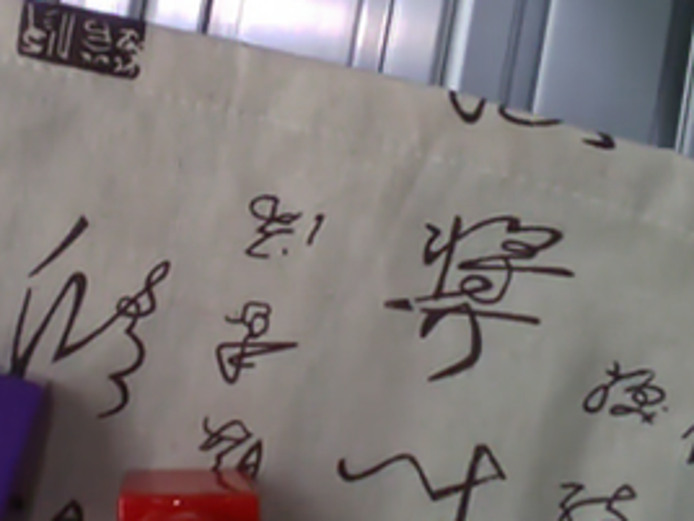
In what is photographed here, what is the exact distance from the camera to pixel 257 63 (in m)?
0.290

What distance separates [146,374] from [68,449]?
0.087 feet

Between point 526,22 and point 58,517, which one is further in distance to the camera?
point 526,22

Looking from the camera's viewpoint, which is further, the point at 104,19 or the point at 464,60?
the point at 464,60

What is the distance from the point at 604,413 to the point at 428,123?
0.084m

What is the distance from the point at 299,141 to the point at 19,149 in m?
0.070

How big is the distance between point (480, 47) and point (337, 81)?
1.66 inches

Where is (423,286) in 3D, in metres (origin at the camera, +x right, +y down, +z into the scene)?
(0.019, 0.006, 0.297)

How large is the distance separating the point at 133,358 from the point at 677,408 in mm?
135

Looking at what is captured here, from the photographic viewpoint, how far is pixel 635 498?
30.2cm

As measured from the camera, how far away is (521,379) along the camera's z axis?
29.9cm

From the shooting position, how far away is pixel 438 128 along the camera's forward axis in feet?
0.954

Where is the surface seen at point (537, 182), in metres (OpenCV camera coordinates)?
(0.046, -0.019, 0.293)

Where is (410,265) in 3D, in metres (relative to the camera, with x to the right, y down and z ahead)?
(0.016, 0.001, 0.296)

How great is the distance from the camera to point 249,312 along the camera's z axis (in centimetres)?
29.2

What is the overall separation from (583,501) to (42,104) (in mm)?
166

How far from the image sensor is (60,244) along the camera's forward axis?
285 millimetres

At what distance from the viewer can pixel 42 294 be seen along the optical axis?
0.284 metres

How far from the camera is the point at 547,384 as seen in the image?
0.300 m

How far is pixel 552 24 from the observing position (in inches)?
12.29
